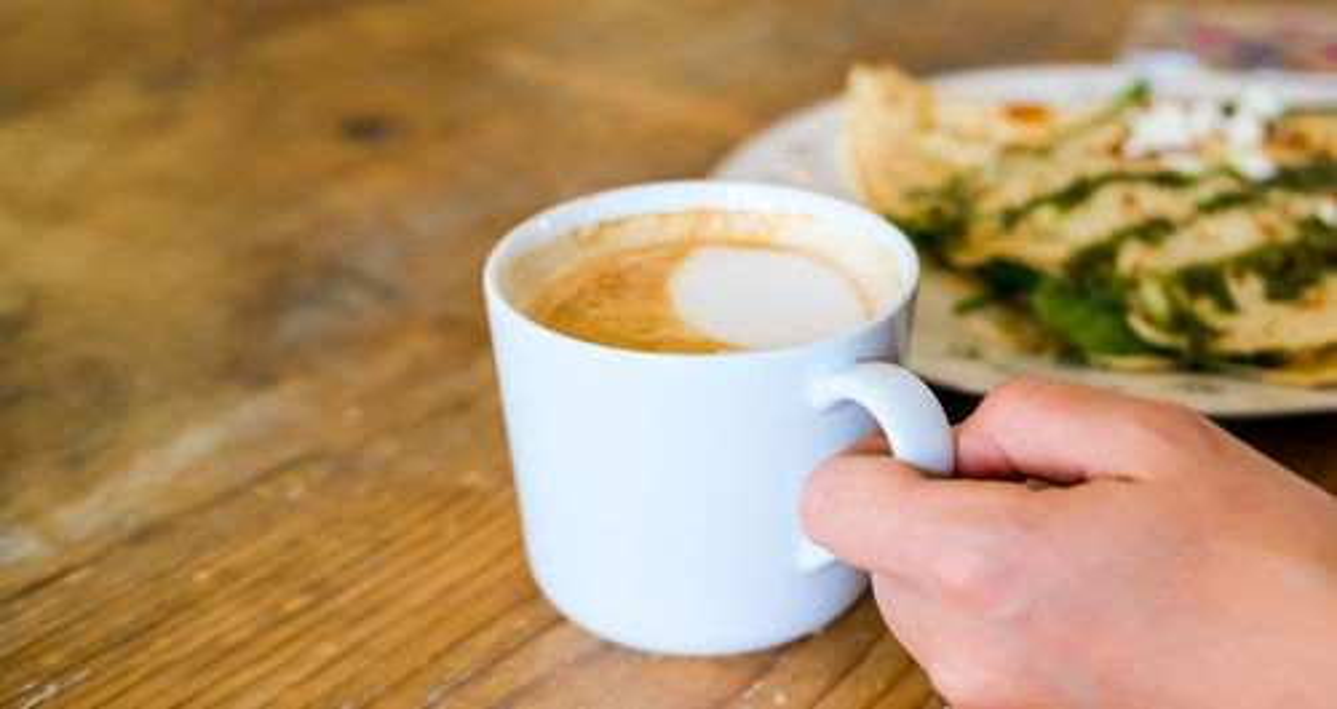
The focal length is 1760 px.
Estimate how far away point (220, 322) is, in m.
0.489
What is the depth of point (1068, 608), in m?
0.288
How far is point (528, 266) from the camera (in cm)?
36.7
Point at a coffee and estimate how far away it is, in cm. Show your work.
Position in the image: (707, 282)
Endpoints: (512, 279), (897, 276)
Span in the image = sqrt((897 - 512)^2 + (279 - 276)^2) = 385 px
Actual span ≈ 8.3 cm
Distance = focal length * actual span / span in the image = 1760 * 8.3 / 385 = 37.9 cm
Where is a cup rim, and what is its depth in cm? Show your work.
Position in the image: (696, 201)
Endpoints: (488, 255), (910, 250)
Span in the image = sqrt((910 - 488)^2 + (255 - 250)^2) = 422 px
Actual span ≈ 8.9 cm
Distance = focal length * actual span / span in the image = 1760 * 8.9 / 422 = 37.1 cm
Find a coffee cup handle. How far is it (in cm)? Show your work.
Position in the image: (894, 418)
Endpoints: (819, 568), (910, 373)
Span in the image = sqrt((910 - 819)^2 + (568 - 373)^2) = 215 px
Actual span ≈ 3.8 cm
Distance = focal length * actual span / span in the image = 1760 * 3.8 / 215 = 31.1 cm
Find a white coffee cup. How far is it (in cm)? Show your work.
Position in the image: (699, 445)
Endpoints: (586, 627), (848, 204)
Span in the image = sqrt((848 - 586)^2 + (627 - 204)^2) = 498 px
Actual span ≈ 9.3 cm
Distance = focal length * actual span / span in the image = 1760 * 9.3 / 498 = 32.9 cm
